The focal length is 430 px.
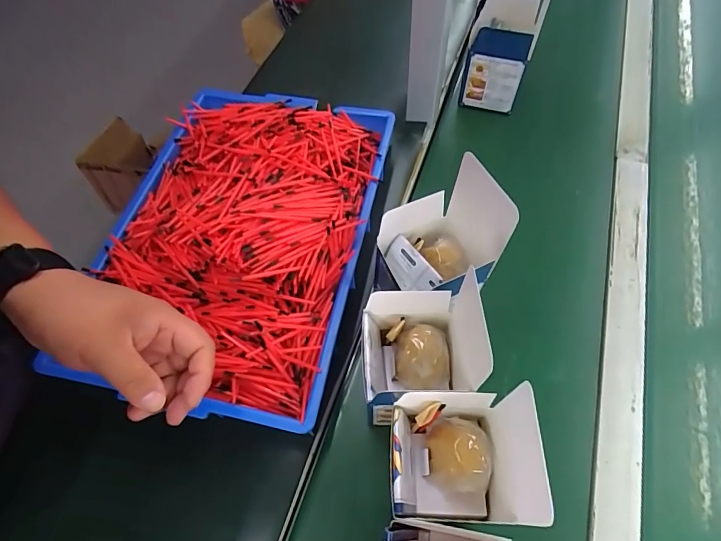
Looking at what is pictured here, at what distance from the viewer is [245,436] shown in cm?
43.0

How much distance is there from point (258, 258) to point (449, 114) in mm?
436

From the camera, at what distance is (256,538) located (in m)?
0.397

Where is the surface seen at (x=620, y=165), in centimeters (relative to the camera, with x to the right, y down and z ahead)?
(36.3, -14.7, 59.3)

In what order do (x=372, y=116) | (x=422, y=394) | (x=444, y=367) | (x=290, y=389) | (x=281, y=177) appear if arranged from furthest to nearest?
1. (x=372, y=116)
2. (x=281, y=177)
3. (x=290, y=389)
4. (x=444, y=367)
5. (x=422, y=394)

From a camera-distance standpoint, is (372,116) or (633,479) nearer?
(633,479)

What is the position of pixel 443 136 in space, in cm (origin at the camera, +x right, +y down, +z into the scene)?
(14.1, -22.9, 72.8)

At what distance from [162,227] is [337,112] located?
0.918 feet

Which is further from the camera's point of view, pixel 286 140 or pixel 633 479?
pixel 286 140

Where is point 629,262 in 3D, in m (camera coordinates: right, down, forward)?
(0.320, -0.009, 0.504)

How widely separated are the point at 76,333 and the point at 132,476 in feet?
0.686

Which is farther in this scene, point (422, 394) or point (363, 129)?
point (363, 129)

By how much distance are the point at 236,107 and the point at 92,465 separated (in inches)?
18.07

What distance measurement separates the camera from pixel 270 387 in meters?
0.416

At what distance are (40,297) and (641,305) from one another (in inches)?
21.78

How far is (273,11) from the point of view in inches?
46.17

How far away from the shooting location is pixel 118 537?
0.400 meters

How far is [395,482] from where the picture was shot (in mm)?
316

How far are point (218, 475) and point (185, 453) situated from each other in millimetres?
40

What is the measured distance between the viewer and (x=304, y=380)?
0.421 meters

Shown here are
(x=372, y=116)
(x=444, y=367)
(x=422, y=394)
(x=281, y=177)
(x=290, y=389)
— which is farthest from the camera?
(x=372, y=116)

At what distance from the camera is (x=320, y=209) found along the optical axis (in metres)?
0.455

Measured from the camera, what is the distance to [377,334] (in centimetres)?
41.9
